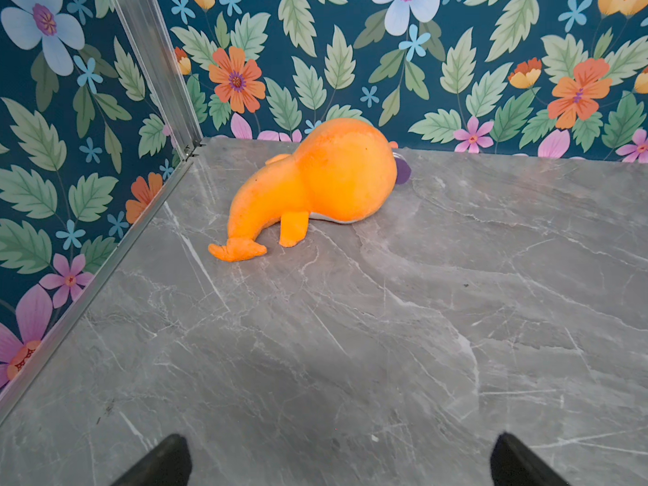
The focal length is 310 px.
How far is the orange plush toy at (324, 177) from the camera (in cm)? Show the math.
Real span ~ 18.8 cm
Edge pixels: (229, 214), (392, 152)
Apparent span = sqrt((392 - 229)**2 + (214 - 152)**2) = 174 px
Depth = focal length * real span / apparent span = 310 * 18.8 / 174 = 33.5 cm
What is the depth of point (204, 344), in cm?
29.0
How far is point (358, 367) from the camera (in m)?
0.27
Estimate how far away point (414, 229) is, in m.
0.38
